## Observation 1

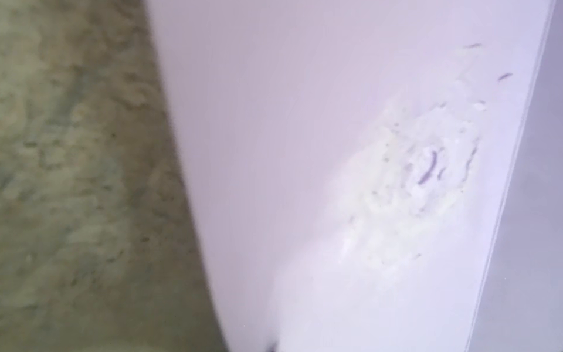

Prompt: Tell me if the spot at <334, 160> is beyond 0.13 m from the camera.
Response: no

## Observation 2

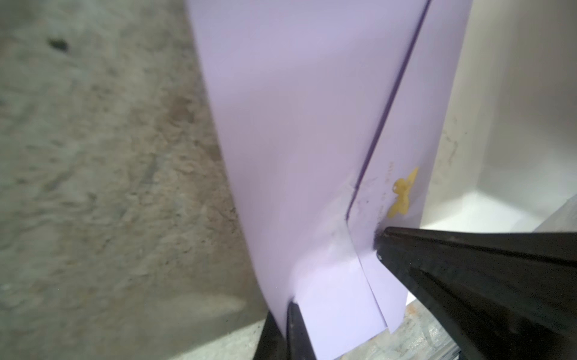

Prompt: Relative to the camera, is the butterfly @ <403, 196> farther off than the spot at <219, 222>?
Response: yes

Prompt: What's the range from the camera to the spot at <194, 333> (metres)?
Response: 0.080 m

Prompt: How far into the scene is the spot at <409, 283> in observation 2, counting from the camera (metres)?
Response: 0.099 m

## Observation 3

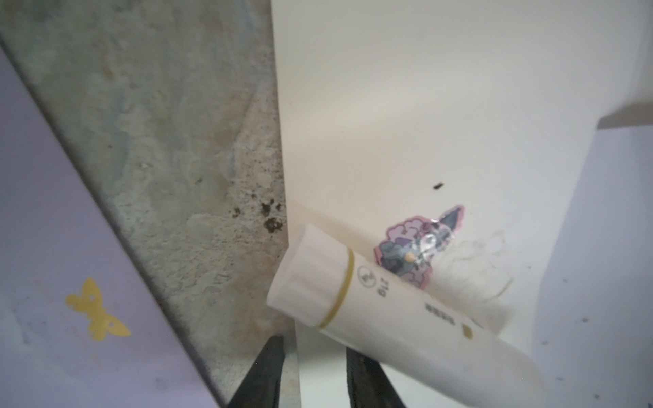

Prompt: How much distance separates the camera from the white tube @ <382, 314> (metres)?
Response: 0.064 m

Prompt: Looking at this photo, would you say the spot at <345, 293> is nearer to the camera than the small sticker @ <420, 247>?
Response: yes

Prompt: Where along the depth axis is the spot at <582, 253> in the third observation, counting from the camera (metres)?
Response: 0.081 m

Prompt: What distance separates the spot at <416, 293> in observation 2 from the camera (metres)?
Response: 0.098 m

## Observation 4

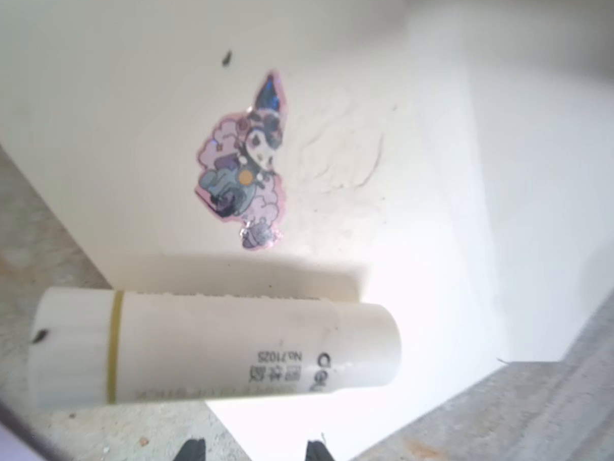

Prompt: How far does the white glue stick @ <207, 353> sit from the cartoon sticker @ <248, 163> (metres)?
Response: 0.046 m

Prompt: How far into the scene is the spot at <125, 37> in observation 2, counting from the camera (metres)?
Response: 0.044 m

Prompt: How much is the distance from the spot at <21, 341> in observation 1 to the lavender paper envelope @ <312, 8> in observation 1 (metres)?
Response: 0.068 m

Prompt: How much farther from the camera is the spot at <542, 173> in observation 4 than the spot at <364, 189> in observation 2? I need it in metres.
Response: 0.038 m

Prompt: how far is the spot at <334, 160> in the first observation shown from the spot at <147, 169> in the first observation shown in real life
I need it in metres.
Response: 0.038 m

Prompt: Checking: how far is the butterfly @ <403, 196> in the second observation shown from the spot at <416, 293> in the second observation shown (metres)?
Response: 0.044 m

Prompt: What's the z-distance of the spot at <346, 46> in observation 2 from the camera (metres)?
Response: 0.061 m

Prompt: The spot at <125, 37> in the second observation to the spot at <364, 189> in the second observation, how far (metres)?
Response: 0.090 m

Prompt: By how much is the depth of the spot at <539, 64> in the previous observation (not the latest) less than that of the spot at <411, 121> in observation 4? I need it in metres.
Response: 0.037 m

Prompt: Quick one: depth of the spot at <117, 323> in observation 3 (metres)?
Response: 0.091 m

